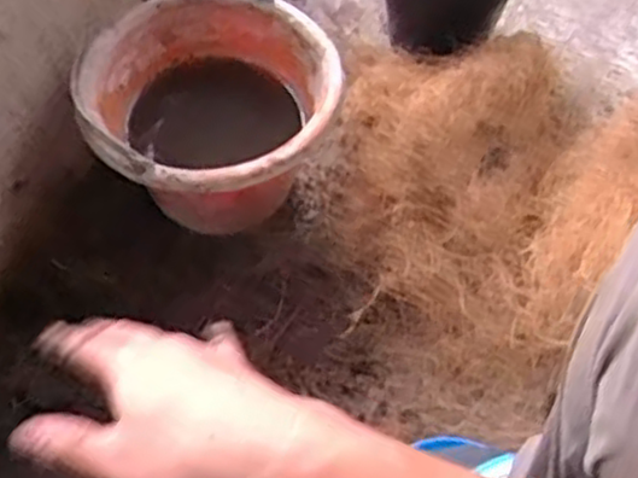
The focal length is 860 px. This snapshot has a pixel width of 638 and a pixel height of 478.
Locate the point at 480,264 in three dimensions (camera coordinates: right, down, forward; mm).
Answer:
(150, 23, 806)

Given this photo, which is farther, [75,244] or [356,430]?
[75,244]

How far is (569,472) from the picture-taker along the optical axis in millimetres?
497

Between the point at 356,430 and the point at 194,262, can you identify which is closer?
the point at 356,430

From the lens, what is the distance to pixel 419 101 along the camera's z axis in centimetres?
85.0

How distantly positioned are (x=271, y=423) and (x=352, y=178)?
54.9cm

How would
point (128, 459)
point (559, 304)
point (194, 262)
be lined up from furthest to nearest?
point (194, 262), point (559, 304), point (128, 459)

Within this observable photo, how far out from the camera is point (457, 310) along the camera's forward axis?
79.6 cm

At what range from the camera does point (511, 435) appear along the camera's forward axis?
77.5cm

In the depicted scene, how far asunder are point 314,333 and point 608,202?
30.6 centimetres

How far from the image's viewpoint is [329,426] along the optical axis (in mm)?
363

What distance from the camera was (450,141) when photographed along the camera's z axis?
829mm

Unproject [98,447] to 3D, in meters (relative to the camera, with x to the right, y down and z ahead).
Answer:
(-0.093, 0.087, 0.369)

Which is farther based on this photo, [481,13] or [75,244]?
[481,13]

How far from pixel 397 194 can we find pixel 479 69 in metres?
0.153

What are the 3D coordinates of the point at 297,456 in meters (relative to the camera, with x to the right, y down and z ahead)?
(-0.009, 0.086, 0.352)

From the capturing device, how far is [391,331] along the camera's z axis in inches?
31.58

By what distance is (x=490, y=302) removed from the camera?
796mm

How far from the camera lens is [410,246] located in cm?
81.1

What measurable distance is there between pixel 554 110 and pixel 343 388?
1.251ft

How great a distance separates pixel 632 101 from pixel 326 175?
34.2 centimetres

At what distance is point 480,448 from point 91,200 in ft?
1.423

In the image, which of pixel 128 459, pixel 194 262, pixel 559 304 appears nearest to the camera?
pixel 128 459
